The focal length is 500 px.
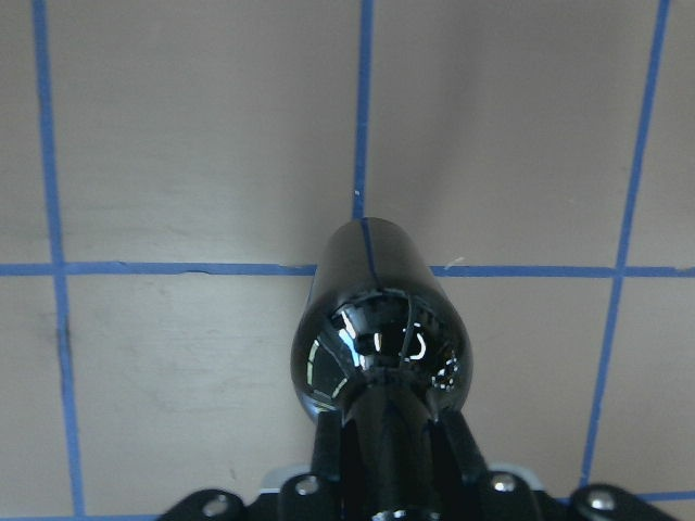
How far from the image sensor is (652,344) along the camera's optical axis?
1.551 ft

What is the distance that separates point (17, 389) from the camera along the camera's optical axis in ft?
1.39

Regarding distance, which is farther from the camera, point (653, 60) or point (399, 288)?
point (653, 60)

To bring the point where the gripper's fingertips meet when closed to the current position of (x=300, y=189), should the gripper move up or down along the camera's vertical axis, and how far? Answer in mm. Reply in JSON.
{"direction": "up", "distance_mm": 116}

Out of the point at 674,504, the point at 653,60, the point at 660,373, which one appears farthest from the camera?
the point at 674,504

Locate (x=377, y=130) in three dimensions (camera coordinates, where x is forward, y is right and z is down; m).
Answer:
(0.405, 0.020, -0.104)

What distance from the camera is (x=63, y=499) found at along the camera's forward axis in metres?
0.45

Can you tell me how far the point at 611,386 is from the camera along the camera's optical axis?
0.48 meters

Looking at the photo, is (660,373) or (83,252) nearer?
(83,252)

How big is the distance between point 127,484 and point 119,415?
2.74 inches

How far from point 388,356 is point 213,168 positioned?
0.28m

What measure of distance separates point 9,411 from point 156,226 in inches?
8.24

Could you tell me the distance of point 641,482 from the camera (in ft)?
1.66

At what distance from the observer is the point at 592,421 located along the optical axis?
1.591 feet

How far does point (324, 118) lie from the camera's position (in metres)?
0.40

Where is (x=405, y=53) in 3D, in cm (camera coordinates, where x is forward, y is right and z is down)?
(39.4, 4.2, -16.2)

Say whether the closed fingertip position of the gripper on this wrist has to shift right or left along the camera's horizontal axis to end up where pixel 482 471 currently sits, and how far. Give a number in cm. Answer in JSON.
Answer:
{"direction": "right", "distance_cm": 1.9}

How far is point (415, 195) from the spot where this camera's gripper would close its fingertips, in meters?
0.28

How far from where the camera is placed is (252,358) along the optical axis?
43.8cm

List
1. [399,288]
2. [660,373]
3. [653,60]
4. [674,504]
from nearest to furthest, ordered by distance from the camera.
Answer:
[399,288], [653,60], [660,373], [674,504]

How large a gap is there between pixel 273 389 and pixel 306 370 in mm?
279

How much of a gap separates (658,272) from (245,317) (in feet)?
1.22

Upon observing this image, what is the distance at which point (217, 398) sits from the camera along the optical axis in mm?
443

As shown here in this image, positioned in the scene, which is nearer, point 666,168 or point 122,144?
point 122,144

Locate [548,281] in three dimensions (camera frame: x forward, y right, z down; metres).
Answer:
(0.448, 0.175, 0.020)

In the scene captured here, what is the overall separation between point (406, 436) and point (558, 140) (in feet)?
1.18

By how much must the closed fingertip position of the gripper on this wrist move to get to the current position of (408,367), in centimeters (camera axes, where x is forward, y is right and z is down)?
(0.9, 0.7, -2.2)
